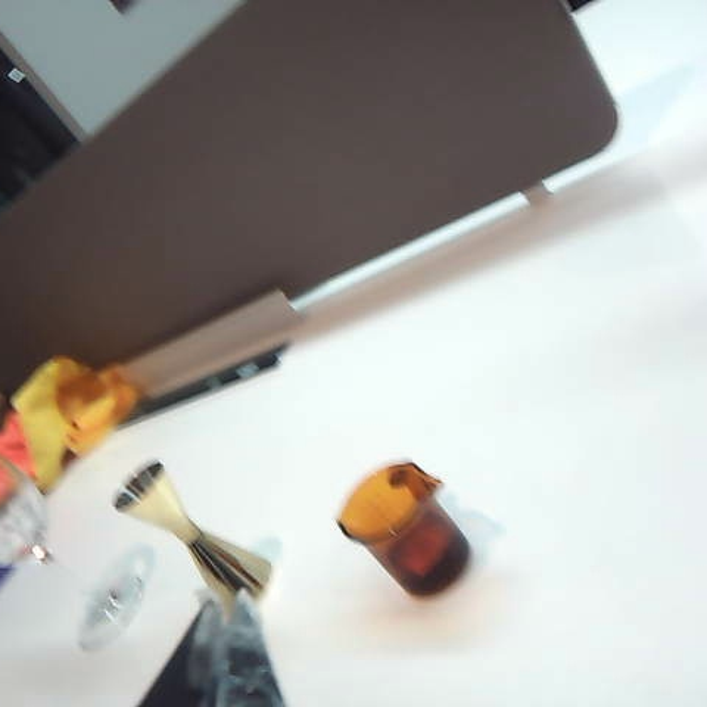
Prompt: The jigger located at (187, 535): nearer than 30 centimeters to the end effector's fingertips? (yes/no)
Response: no

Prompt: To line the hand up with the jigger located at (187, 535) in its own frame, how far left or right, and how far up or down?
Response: left: 7.1 centimeters / down: 28.3 centimeters

